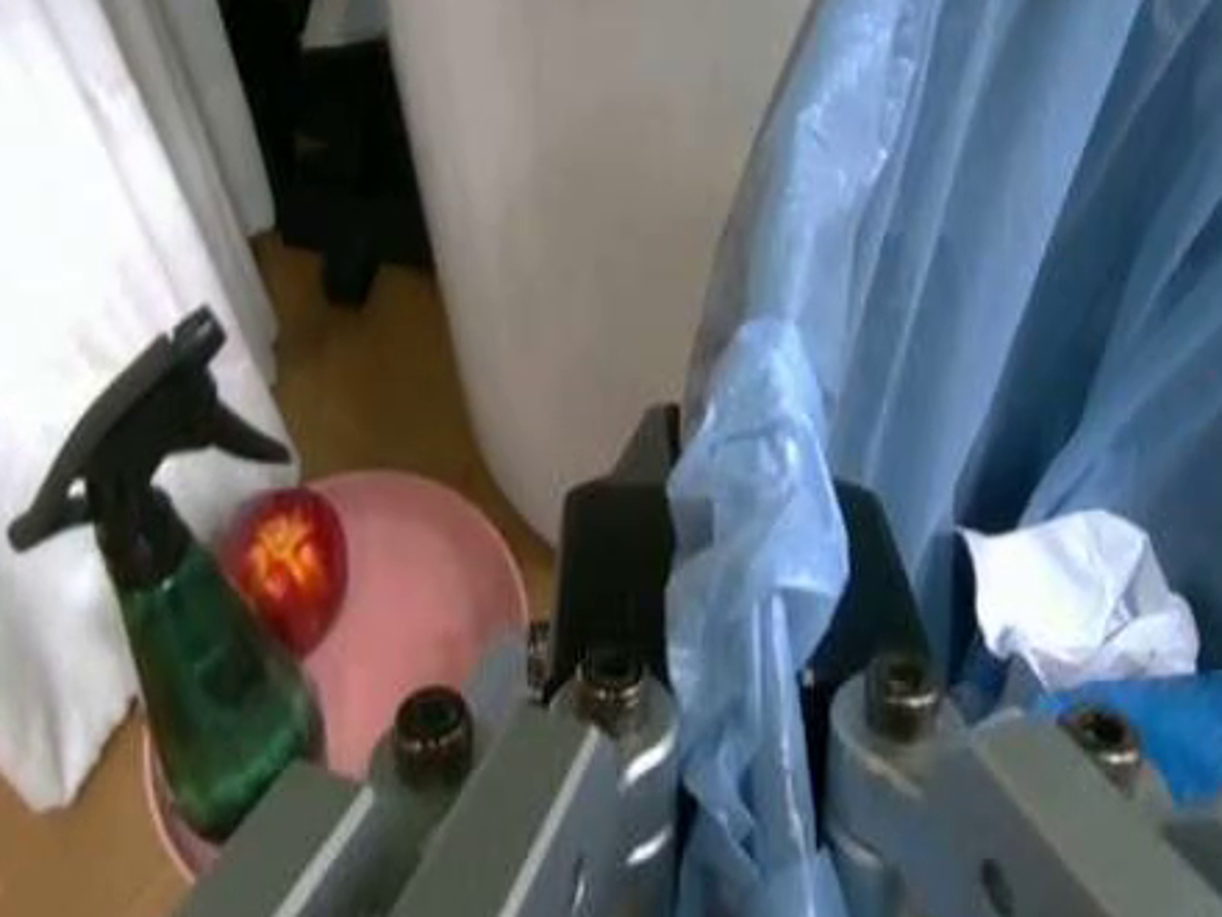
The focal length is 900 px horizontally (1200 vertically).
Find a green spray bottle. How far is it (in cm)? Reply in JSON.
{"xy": [234, 715], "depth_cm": 41.8}
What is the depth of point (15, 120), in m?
0.353
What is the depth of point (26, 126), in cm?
35.6
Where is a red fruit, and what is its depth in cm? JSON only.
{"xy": [284, 554], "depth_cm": 46.6}
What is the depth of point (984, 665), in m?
0.215
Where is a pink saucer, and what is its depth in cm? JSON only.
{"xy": [437, 596], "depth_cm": 52.7}
